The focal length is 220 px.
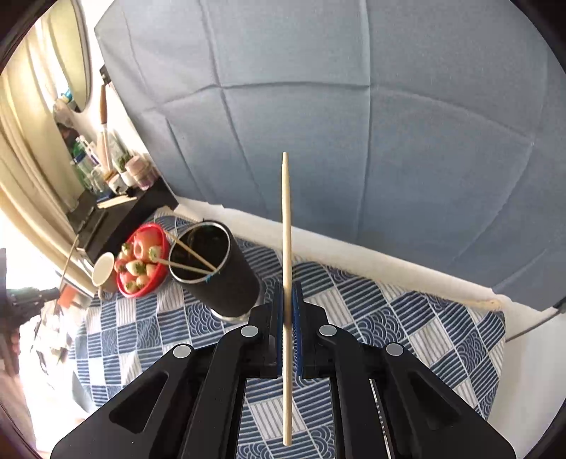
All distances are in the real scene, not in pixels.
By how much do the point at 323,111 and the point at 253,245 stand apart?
31.6cm

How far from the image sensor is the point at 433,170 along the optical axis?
21.5 cm

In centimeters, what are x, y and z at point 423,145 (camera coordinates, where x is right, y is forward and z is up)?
(16.5, 19.9, 10.5)

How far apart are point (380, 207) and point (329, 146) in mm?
122

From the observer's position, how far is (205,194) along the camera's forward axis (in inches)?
21.51

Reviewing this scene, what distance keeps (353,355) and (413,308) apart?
0.352 meters

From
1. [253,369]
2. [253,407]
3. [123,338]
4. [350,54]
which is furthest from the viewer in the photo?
[123,338]

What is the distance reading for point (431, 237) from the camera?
0.298 metres

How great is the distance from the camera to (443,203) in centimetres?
24.0

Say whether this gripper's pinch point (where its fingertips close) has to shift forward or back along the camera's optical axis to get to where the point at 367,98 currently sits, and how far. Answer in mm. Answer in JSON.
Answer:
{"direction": "forward", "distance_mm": 63}

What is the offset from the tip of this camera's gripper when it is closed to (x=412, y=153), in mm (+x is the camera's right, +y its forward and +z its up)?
(156, 86, 135)

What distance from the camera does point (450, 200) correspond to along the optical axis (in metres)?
0.228

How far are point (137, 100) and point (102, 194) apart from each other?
0.485 metres

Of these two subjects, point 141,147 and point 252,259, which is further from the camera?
point 141,147

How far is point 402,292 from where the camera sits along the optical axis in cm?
35.3

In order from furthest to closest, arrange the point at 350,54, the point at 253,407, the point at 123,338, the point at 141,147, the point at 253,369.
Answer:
the point at 141,147, the point at 123,338, the point at 253,407, the point at 350,54, the point at 253,369

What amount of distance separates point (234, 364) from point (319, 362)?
30 millimetres

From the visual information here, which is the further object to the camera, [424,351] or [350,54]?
[424,351]

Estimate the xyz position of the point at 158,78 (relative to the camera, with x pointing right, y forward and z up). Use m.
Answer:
(-0.231, 0.278, 0.294)

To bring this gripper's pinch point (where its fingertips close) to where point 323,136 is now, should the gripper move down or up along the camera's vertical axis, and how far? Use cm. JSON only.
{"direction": "up", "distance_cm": 16.6}

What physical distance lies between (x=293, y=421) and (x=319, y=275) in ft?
0.892

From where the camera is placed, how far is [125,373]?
0.315 m

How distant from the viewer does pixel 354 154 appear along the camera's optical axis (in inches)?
10.27

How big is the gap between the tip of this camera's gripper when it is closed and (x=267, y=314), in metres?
0.036

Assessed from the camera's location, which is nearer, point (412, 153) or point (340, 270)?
point (412, 153)

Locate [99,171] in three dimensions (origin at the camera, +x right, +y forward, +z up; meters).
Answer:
(-0.737, 0.619, 0.256)

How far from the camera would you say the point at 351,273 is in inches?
15.78
